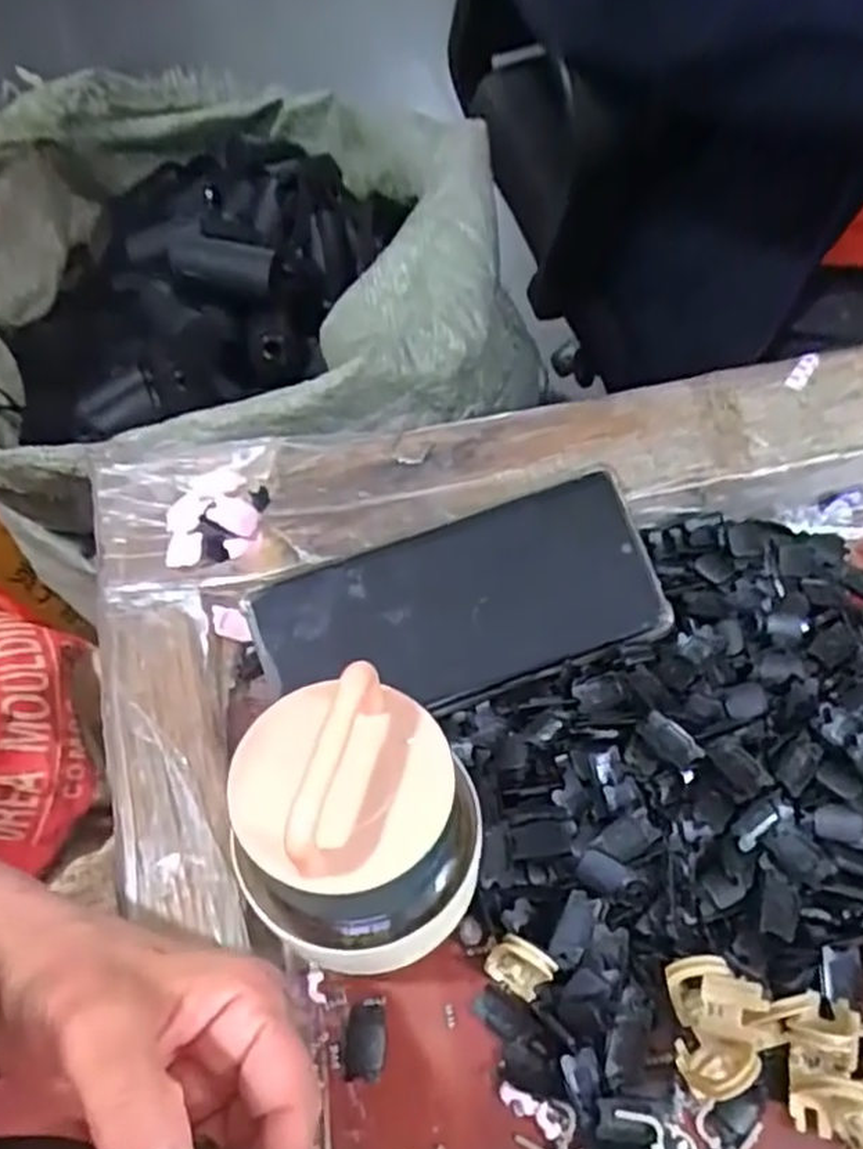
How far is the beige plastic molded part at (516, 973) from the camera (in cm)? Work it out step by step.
Edges: (494, 944), (549, 984)
Physical size across the line of sight ~ 2.4 cm
Apparent size = sqrt((549 - 494)**2 + (984 - 944)**2) = 68 px
Focal length ~ 820 px
Depth = focal length * physical size / apparent size = 820 * 2.4 / 68 = 28.9 cm
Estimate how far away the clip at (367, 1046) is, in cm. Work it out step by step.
Edges: (370, 998), (361, 1081)
Physical size across the line of sight ~ 2.9 cm
Apparent size = sqrt((370 - 361)**2 + (1081 - 998)**2) = 83 px
Depth = focal length * physical size / apparent size = 820 * 2.9 / 83 = 28.7 cm
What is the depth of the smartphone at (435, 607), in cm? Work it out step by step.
Edges: (266, 678), (645, 547)
Physical size across the line of sight ~ 16.5 cm
Apparent size = sqrt((645 - 266)**2 + (678 - 547)**2) = 401 px
Depth = focal length * physical size / apparent size = 820 * 16.5 / 401 = 33.7 cm
